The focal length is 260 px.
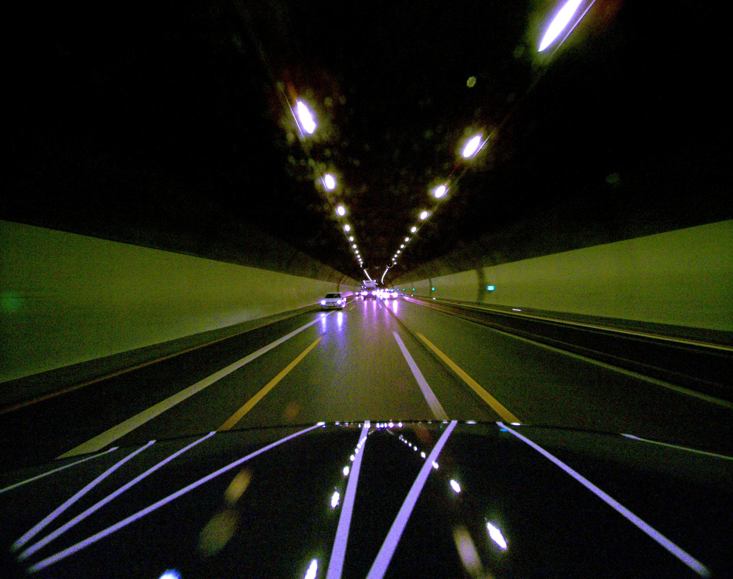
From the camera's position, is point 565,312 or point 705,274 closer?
point 705,274

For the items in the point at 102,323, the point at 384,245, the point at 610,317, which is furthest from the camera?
the point at 384,245

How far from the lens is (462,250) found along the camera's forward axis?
2373 centimetres

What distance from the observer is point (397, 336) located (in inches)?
354

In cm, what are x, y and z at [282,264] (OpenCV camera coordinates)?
(-617, -202, 1866)

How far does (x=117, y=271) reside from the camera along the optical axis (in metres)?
7.01

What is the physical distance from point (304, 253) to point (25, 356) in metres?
17.2

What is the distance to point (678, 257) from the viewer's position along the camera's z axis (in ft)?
26.7

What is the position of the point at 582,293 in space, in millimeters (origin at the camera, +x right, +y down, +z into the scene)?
(9968, 67, 11951)

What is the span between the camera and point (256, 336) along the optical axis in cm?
1004

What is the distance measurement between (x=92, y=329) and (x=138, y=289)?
1.68m

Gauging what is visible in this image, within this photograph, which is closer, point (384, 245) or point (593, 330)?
point (593, 330)

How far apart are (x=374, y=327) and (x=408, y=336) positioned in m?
2.49

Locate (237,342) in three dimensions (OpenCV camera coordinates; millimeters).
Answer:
(-4546, 1739, 8941)

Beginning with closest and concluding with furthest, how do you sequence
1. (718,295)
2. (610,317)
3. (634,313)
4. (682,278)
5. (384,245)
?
(718,295), (682,278), (634,313), (610,317), (384,245)

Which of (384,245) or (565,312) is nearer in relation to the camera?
(565,312)

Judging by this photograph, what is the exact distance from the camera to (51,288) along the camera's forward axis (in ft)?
18.5

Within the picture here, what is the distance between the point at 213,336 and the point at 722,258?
16260mm

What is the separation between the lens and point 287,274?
20.6 m

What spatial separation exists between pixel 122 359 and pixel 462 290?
1064 inches

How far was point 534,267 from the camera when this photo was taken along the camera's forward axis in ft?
50.0

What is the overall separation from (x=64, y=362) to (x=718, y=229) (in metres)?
16.8

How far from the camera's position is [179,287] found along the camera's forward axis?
368 inches
